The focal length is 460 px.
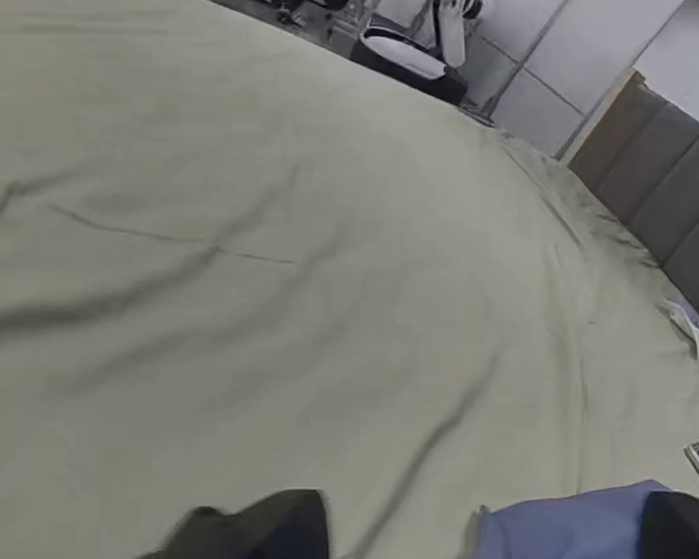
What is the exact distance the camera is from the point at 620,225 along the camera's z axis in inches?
38.72

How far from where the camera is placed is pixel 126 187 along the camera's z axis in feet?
1.032

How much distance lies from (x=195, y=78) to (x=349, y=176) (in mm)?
233

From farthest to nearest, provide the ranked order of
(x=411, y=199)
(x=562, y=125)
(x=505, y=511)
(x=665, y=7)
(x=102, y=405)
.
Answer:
(x=562, y=125), (x=665, y=7), (x=411, y=199), (x=505, y=511), (x=102, y=405)

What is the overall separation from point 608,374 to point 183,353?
401 millimetres

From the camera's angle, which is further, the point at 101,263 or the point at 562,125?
the point at 562,125

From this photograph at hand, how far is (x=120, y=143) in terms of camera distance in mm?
351

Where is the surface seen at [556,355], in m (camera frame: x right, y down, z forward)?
(0.194, 0.073, 0.397)

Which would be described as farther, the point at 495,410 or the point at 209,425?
the point at 495,410

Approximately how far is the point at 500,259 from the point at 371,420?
12.33 inches

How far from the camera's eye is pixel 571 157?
1222 millimetres

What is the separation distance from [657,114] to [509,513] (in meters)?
1.166

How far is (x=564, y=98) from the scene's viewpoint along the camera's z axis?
2.715 metres

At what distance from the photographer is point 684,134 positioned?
2.875ft

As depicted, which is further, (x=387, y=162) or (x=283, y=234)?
(x=387, y=162)

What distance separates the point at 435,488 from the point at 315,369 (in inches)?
3.81

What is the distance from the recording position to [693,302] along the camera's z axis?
79.2 centimetres

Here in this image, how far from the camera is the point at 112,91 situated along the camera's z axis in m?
0.405

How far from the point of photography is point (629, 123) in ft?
3.410

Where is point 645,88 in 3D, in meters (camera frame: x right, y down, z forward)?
(0.787, -0.557, 1.010)

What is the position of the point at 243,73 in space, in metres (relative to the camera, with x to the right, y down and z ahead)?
(-0.159, -0.279, 0.594)

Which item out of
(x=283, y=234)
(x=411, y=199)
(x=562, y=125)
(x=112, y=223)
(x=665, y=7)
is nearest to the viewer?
(x=112, y=223)

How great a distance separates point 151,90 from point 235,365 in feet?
1.141
